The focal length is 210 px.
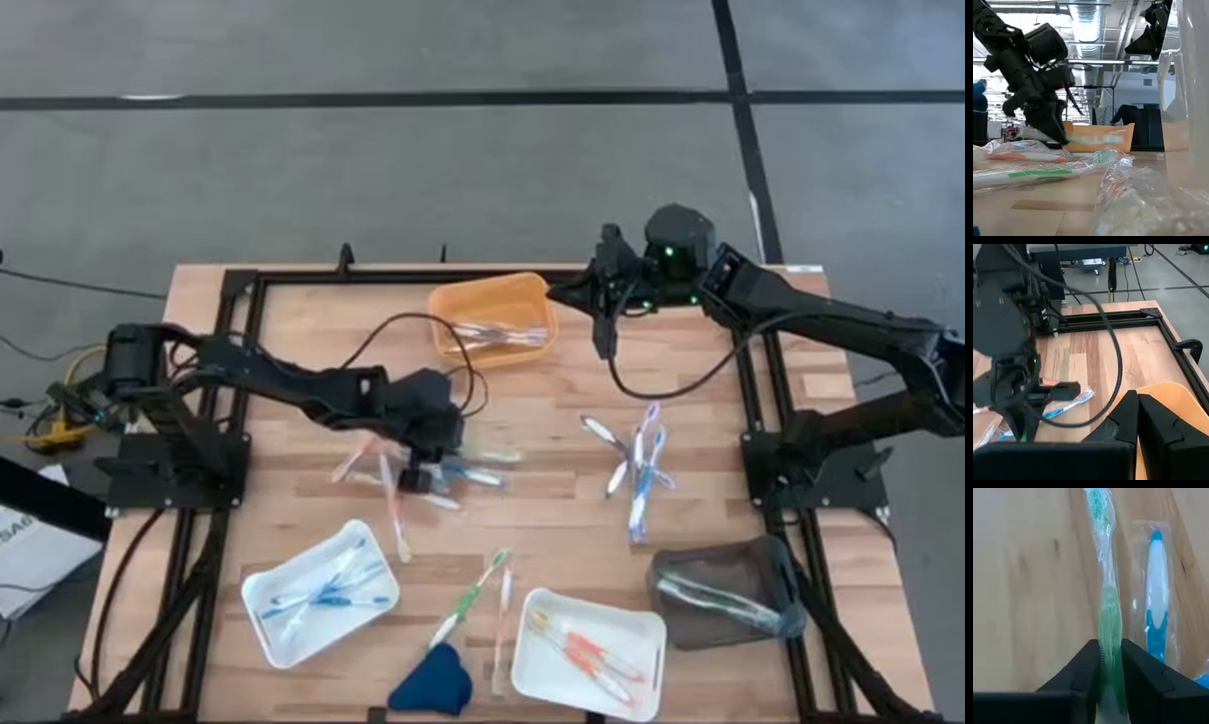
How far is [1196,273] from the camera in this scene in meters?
3.346

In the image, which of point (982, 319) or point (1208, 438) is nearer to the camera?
point (1208, 438)

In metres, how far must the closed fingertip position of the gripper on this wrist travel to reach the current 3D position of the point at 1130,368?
0.414

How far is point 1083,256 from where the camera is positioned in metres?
0.941

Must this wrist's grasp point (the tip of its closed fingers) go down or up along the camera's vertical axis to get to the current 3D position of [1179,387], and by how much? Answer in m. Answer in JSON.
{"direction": "down", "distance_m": 0.026}

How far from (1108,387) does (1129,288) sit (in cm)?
284.7

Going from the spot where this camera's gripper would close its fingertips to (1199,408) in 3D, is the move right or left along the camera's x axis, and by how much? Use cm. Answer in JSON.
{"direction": "right", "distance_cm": 14.7}

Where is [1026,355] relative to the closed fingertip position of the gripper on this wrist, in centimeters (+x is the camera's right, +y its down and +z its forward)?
(-10.8, -2.8, 18.6)

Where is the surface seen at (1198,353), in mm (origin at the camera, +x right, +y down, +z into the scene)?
(287, -24, 535)

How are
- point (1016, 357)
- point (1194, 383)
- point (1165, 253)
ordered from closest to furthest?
point (1016, 357), point (1194, 383), point (1165, 253)

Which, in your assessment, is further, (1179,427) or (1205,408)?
(1205,408)

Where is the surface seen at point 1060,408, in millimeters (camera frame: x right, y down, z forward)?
(-60, 94, 443)

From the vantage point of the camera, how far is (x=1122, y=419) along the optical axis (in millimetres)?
71

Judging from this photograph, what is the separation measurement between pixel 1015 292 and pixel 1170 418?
0.267 m

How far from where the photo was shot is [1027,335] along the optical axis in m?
0.263

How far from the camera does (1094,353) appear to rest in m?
0.574

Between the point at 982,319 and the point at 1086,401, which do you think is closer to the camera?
the point at 982,319

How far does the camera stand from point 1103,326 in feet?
2.144

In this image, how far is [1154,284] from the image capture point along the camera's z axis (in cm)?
309.8

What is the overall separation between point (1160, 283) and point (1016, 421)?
10.800 ft

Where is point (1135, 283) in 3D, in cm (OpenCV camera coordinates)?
(69.0, -120.7, 319.2)

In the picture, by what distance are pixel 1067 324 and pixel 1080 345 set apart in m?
0.099

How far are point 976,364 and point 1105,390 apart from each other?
33.9 centimetres

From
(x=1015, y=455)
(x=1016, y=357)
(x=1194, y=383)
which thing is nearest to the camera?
(x=1015, y=455)

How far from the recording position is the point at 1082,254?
0.931 m

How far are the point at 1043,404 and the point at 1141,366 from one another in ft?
0.907

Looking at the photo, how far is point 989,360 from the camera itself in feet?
1.916
